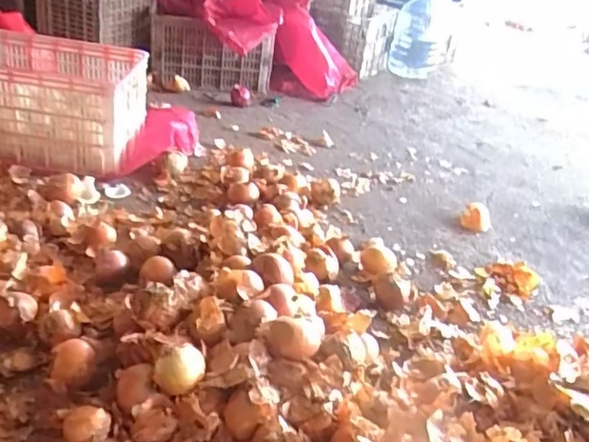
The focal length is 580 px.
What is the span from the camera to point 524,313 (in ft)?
3.840

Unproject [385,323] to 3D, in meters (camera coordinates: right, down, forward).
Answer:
(0.178, 0.200, 1.135)

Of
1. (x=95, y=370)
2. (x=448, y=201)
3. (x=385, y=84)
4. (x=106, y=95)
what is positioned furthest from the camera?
(x=385, y=84)

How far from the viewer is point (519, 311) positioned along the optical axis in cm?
117.0

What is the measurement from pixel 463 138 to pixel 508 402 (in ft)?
3.523

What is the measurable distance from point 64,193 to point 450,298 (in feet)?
2.817

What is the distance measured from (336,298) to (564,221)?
73.0 centimetres

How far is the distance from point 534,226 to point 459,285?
1.181 feet

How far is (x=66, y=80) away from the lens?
4.196 feet

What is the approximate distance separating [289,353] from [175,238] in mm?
388

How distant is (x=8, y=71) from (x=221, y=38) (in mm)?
670

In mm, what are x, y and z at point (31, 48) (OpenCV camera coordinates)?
(-644, -423, 1411)

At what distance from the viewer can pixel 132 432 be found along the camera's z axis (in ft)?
2.708

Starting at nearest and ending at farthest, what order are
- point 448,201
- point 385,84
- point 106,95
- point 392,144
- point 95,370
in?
point 95,370 < point 106,95 < point 448,201 < point 392,144 < point 385,84

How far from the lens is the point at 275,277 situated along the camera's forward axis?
1044mm

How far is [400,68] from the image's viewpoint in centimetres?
210.9

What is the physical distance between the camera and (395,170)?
1615 mm

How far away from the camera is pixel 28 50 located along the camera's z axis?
4.642 feet

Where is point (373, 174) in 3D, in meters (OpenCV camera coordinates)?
(0.213, -0.125, 1.584)

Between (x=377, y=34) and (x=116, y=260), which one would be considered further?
(x=377, y=34)

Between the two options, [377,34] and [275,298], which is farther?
[377,34]

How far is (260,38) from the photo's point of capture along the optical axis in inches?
68.45

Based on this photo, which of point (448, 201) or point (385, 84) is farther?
point (385, 84)
